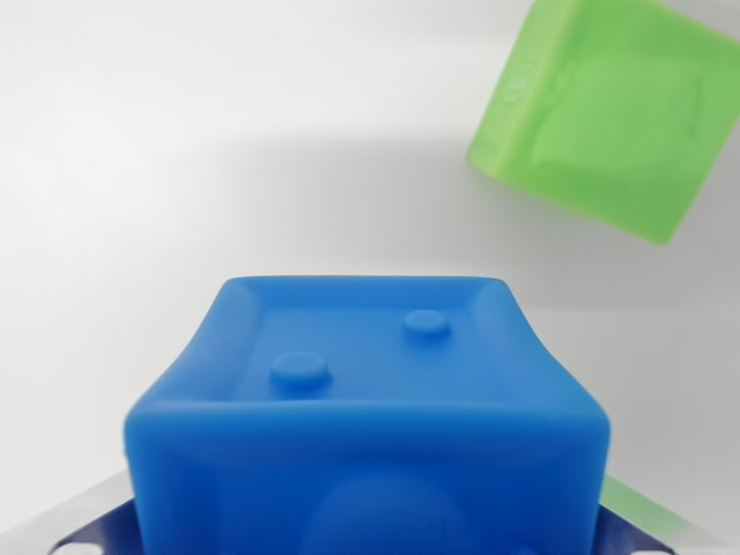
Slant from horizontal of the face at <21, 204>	0°
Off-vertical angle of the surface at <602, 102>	87°
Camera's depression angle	73°
